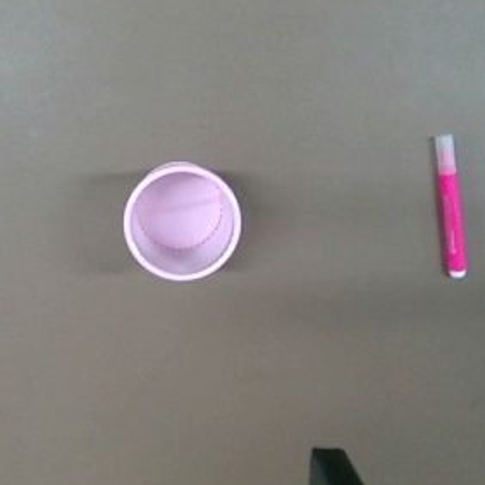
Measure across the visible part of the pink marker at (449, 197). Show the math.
True span ≈ 13.0 cm
Edge pixels: (444, 136), (457, 277)
Span in the image = √((457 − 444)² + (277 − 136)²) = 142 px
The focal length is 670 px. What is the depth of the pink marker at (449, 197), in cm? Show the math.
Distance = focal length × true span ÷ span in the image = 670 × 13.0 ÷ 142 = 61.3 cm
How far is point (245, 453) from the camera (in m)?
0.66
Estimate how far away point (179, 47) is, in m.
0.59
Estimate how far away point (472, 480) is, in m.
0.66
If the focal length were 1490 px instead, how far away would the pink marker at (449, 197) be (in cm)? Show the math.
Distance = focal length × true span ÷ span in the image = 1490 × 13.0 ÷ 142 = 136.4 cm
